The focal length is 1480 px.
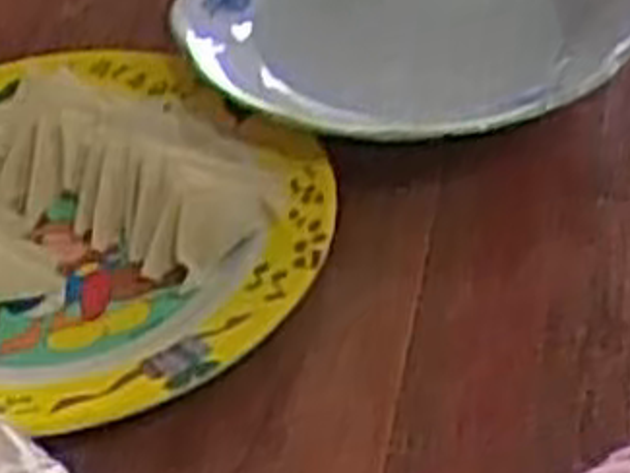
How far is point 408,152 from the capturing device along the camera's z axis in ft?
1.943

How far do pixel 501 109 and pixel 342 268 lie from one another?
10.4cm

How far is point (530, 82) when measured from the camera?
0.617m

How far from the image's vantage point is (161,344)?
536mm

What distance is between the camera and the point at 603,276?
58.0cm

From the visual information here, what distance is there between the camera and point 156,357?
0.529 m

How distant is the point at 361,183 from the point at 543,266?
79mm

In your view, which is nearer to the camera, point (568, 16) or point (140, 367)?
point (140, 367)

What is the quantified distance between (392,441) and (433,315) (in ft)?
0.193

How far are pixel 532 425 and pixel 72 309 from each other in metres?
0.177

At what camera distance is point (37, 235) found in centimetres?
59.4

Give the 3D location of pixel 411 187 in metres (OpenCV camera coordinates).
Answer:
(0.038, -0.020, 0.583)

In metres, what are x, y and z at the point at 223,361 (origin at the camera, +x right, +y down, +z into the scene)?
(-0.032, 0.044, 0.522)

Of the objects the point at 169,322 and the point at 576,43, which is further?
the point at 576,43

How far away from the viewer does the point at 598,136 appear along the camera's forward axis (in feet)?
2.021

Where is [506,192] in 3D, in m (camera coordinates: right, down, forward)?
(0.078, -0.018, 0.595)

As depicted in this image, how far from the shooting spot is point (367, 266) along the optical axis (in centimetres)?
55.9

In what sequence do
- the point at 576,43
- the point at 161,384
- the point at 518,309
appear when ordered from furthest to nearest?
the point at 576,43 > the point at 518,309 > the point at 161,384

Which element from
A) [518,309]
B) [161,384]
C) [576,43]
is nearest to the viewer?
[161,384]

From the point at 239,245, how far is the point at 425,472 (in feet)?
0.388

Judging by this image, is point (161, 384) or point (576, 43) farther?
point (576, 43)

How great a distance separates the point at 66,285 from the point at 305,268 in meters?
0.094

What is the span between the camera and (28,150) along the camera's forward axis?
0.623 metres
